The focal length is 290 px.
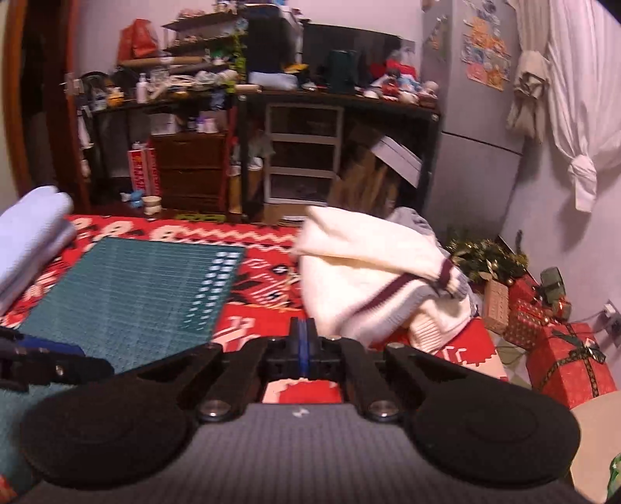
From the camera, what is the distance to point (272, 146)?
1635mm

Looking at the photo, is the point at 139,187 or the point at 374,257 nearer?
the point at 374,257

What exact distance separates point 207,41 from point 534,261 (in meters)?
2.243

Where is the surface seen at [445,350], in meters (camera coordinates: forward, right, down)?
(0.286, 0.165, 0.109)

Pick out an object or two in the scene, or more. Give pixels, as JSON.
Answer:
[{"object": "pale folded garment", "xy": [31, 233]}]

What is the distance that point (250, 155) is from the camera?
1.476 m

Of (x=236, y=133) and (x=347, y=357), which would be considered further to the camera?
(x=236, y=133)

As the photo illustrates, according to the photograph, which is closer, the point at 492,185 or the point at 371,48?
the point at 492,185

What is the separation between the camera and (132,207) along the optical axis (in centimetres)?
174.6

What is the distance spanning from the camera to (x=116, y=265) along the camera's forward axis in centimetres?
39.3

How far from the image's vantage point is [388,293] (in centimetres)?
30.4

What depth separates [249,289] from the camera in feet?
1.219

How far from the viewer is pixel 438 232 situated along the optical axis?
1.411 metres

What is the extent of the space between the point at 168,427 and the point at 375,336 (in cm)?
26.4

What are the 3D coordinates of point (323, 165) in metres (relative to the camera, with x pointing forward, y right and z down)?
(1.684, 0.140, -0.537)

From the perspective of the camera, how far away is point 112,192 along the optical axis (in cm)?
189.5

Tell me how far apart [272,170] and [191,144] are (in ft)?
1.700

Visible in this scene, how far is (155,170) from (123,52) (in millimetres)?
931
